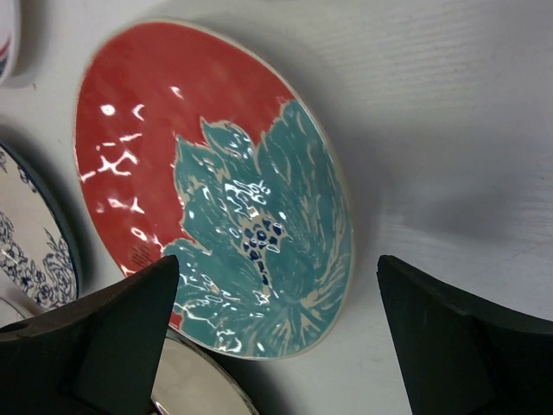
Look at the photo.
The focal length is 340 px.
Along the gripper's pointing direction, the blue flower located at 216,181 lies ahead of the fingertips by 2.6 inches.
Laterally, the blue flower located at 216,181 lies away from the gripper tips by 1.4 inches to the left.
